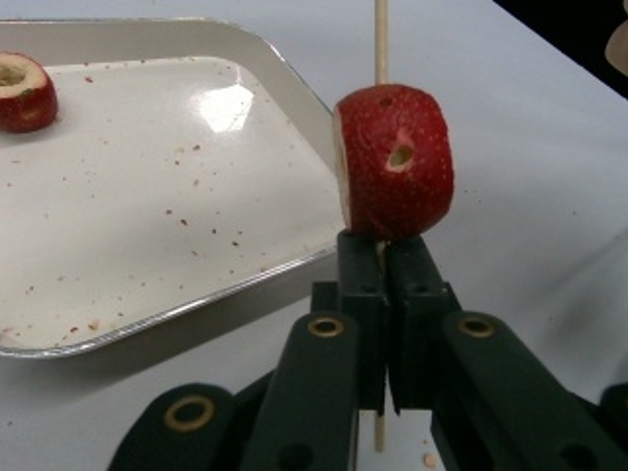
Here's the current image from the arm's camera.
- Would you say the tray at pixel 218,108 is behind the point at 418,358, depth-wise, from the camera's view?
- yes
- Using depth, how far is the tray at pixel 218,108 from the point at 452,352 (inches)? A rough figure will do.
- 7 in
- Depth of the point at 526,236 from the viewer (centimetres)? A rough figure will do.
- 21 cm
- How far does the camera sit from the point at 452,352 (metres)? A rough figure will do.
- 0.06 m
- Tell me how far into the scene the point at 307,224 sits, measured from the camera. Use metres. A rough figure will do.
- 0.17 m
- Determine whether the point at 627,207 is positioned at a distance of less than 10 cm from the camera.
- no
